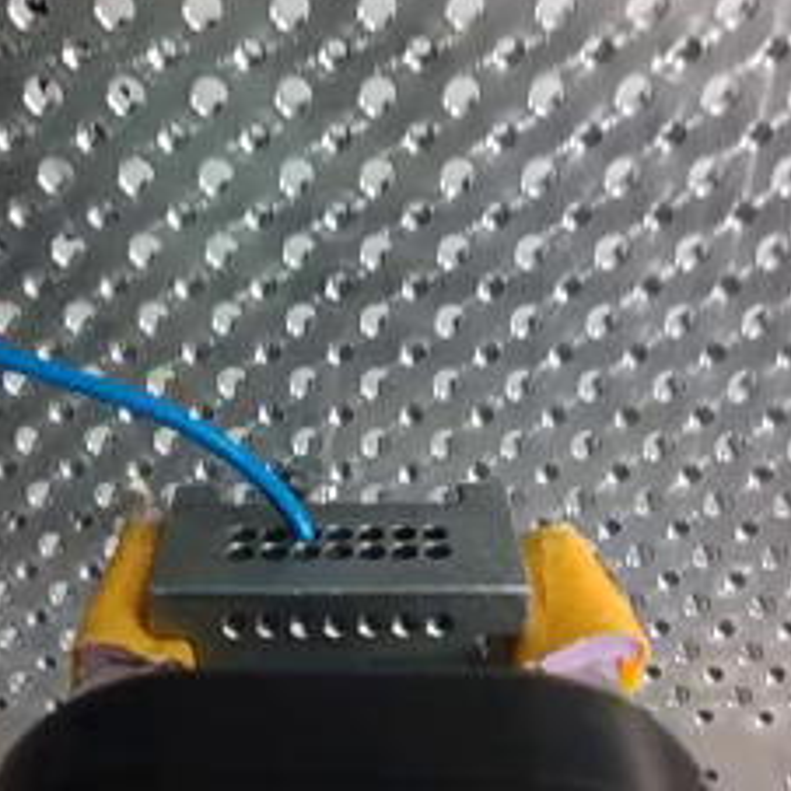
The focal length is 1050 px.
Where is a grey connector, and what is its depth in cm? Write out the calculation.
Pixel: (337, 582)
Edge pixels: (152, 577), (523, 577)
Size in pixels = 523 - 152 = 371 px
Actual size ≈ 4.1 cm
Distance from the camera = focal length * actual size / size in pixels = 1050 * 4.1 / 371 = 11.6 cm
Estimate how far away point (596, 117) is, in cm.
25.3
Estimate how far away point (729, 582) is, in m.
0.327
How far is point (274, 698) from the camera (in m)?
0.086
